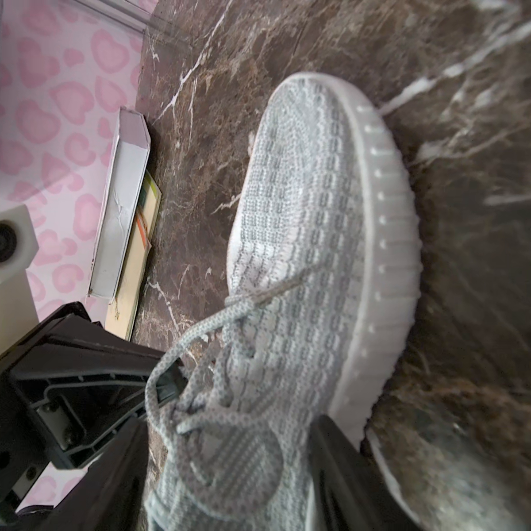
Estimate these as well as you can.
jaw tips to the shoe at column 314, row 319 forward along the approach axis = 2 cm
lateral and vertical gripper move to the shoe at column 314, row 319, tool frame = Right: 3 cm / up: 3 cm
